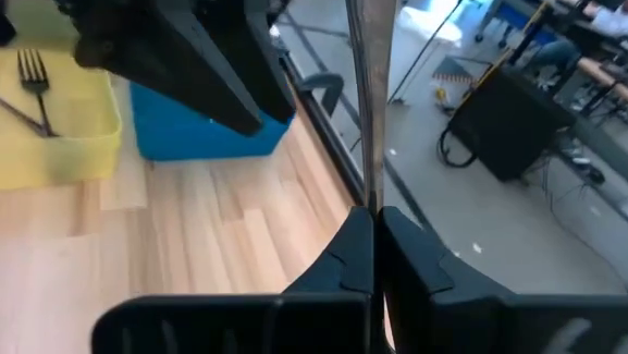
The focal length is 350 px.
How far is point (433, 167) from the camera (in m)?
2.20
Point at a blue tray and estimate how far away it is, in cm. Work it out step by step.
Location: (180, 136)
Opposite edges: (134, 120), (271, 151)
Apparent size = √((271 − 134)² + (151 − 120)²) = 140 px
Physical size ≈ 16.9 cm
Distance = focal length × physical size / apparent size = 350 × 16.9 / 140 = 42.2 cm
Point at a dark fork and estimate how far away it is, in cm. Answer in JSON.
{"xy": [29, 64], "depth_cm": 43.6}
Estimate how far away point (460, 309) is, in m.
0.05
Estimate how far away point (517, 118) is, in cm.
220.9
